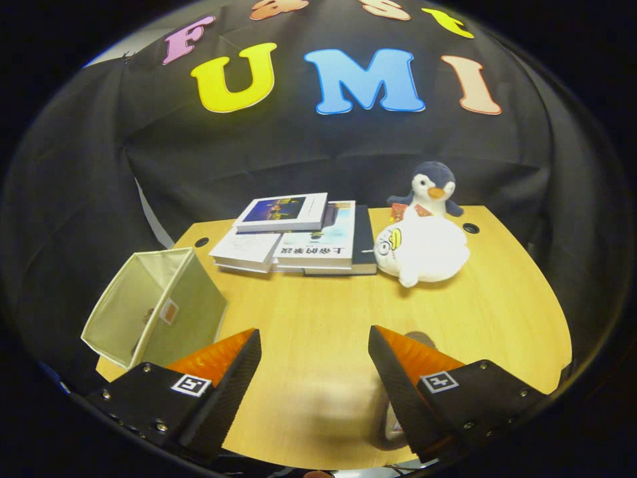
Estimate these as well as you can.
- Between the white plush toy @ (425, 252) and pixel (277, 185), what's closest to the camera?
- the white plush toy @ (425, 252)
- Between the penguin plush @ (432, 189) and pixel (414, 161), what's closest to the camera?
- the penguin plush @ (432, 189)
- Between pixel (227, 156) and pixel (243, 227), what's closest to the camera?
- pixel (243, 227)
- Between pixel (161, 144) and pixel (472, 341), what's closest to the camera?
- pixel (472, 341)
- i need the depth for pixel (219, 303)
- 40.4 cm
